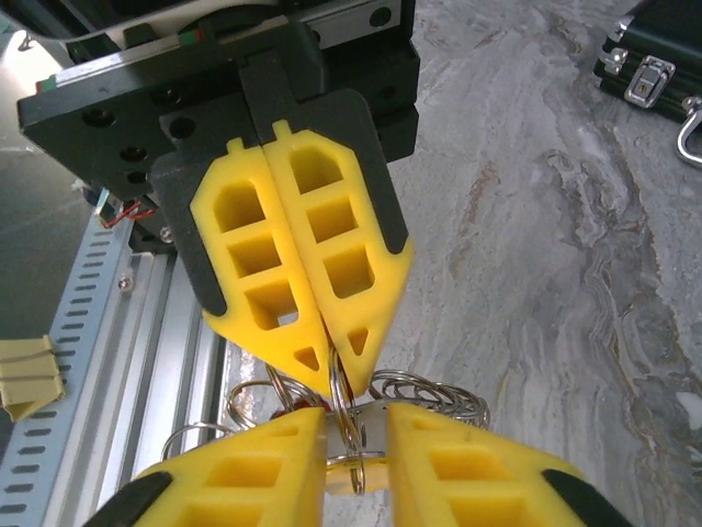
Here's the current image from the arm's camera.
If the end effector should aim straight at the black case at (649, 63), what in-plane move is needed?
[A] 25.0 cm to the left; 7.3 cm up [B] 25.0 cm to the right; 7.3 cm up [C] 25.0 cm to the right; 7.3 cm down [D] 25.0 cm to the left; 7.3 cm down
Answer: [B] 25.0 cm to the right; 7.3 cm up
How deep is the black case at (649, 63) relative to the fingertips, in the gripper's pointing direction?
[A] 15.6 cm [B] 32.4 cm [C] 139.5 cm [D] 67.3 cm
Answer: [B] 32.4 cm
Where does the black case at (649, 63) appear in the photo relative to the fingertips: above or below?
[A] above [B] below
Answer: [A] above
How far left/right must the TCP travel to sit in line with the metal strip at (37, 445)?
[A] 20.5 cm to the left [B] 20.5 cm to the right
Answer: [A] 20.5 cm to the left
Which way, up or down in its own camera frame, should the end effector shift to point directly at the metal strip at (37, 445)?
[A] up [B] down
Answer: [B] down
